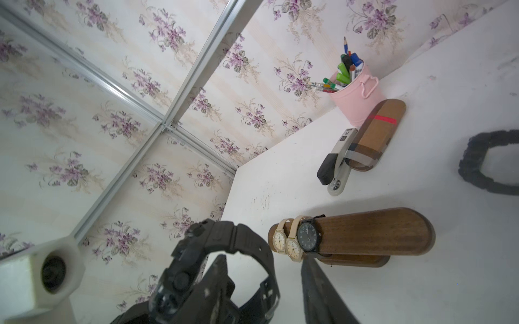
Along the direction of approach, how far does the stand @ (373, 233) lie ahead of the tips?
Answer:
4.2 inches
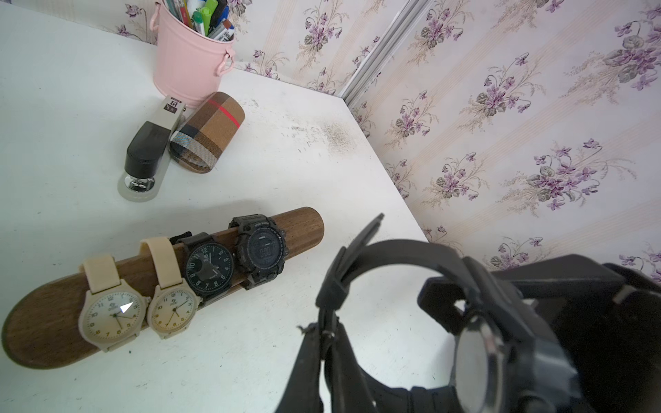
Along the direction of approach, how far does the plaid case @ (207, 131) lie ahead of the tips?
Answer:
10.8 inches
